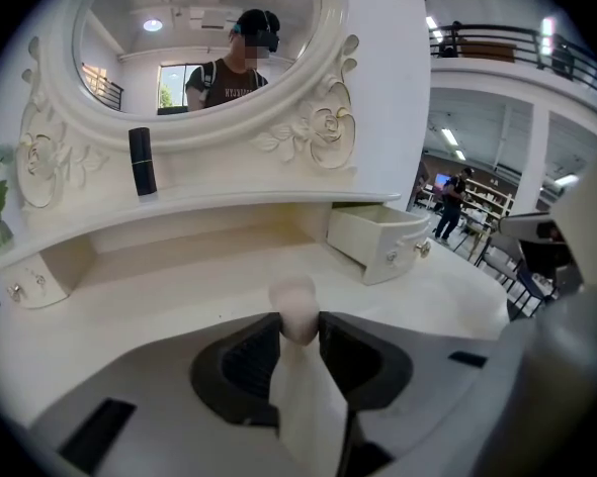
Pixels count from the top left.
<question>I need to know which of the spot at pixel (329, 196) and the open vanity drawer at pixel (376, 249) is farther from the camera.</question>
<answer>the spot at pixel (329, 196)</answer>
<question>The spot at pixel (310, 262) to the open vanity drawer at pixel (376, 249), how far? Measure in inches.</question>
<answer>approx. 3.4 inches</answer>
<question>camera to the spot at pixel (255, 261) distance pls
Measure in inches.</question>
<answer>approx. 7.6 inches</answer>
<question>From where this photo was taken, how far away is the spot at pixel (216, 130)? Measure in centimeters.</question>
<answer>approx. 16.9 centimeters</answer>
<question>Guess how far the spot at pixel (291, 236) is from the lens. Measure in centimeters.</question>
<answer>approx. 25.5 centimeters</answer>
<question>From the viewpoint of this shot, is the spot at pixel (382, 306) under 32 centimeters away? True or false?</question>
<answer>true</answer>
